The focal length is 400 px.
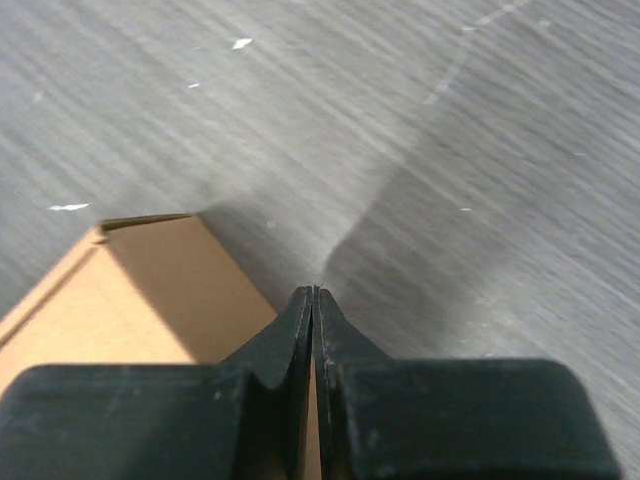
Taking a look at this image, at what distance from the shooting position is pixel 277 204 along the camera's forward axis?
0.551 feet

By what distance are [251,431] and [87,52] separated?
0.198 meters

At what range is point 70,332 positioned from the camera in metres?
0.136

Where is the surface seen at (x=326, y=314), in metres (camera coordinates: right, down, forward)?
(0.002, 0.021, 0.111)

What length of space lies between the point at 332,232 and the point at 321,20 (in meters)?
0.081

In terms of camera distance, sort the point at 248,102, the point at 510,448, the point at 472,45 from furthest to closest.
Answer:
the point at 248,102 → the point at 472,45 → the point at 510,448

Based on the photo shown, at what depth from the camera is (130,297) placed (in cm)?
12.3

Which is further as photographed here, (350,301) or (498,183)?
(350,301)

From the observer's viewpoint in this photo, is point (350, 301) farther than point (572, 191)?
Yes

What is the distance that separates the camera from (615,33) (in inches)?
5.01

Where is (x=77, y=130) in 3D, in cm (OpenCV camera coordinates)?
(-11.6, -5.2, 18.6)

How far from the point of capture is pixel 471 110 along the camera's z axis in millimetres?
142

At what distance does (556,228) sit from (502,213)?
1.9 cm

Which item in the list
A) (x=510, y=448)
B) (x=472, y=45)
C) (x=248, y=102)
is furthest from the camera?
(x=248, y=102)

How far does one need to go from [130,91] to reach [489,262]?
16.9cm

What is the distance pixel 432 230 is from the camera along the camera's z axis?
0.154 m

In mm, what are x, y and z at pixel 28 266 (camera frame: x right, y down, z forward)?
(-160, 14, 212)

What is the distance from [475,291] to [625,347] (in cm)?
5.4

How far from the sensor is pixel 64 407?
3.2 cm

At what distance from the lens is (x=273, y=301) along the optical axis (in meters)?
0.178

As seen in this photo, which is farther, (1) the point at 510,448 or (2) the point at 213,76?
(2) the point at 213,76

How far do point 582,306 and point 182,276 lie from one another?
0.483ft

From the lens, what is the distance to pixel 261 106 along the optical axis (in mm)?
161
